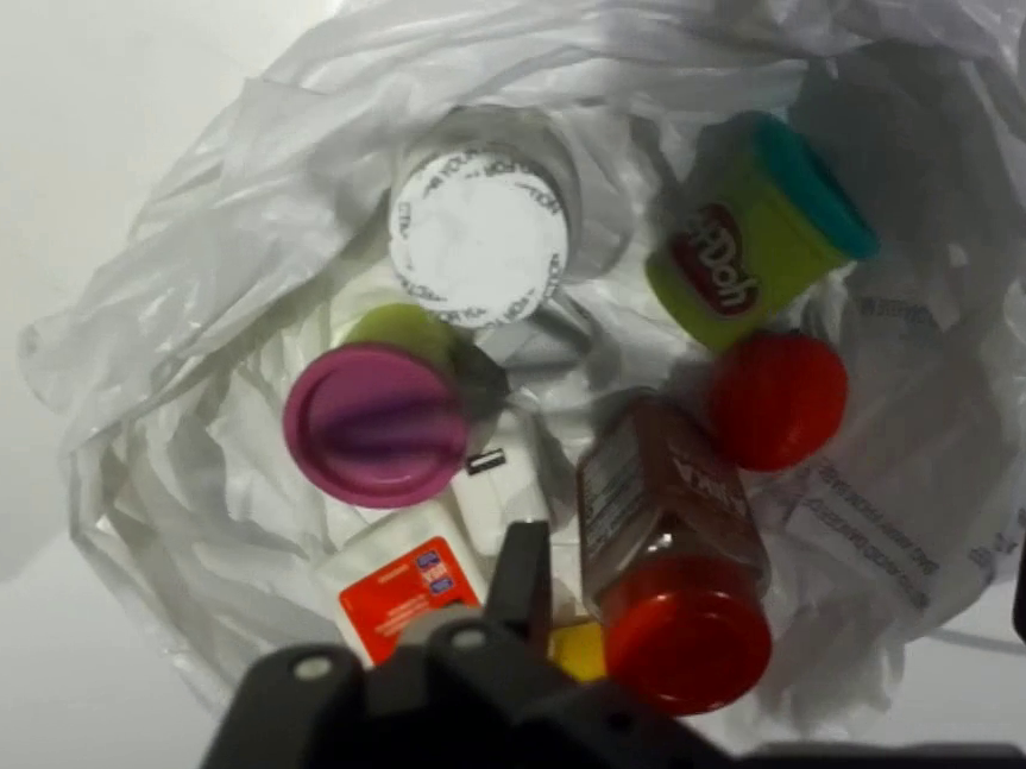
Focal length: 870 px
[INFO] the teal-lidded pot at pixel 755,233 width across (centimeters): 5.8
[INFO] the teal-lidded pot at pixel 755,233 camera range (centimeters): 23.6
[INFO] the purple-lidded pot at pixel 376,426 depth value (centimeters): 24.8
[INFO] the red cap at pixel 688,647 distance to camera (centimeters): 22.2
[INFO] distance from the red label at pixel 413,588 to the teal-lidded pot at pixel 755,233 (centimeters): 15.9
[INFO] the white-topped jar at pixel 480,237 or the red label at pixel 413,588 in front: white-topped jar
